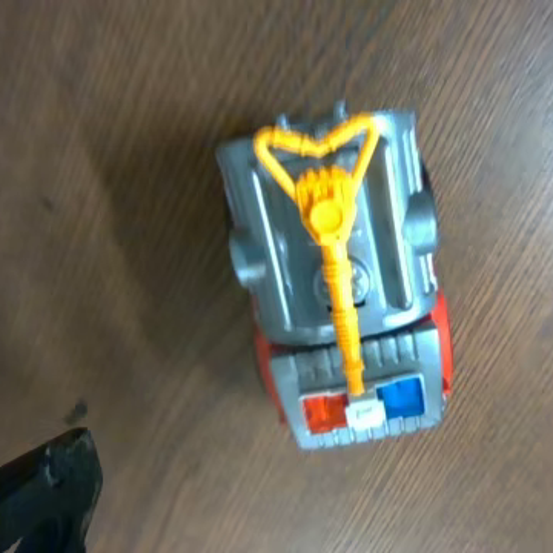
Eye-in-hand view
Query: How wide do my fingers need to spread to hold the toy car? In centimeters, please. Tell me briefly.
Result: Width-wise, the toy car comes in at 4.4 centimeters.
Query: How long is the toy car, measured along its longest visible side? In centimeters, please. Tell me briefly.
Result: Physically, the toy car is about 7.7 centimeters in length.
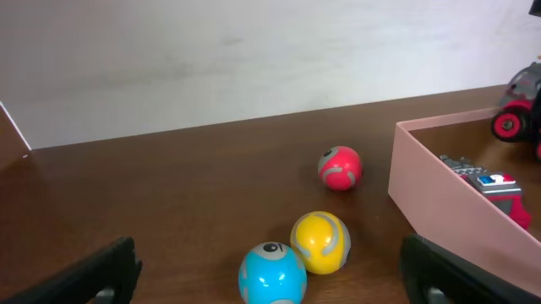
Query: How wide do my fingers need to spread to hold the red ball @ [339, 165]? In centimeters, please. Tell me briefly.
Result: Width-wise, the red ball @ [339, 165] comes in at 5.5 centimeters.
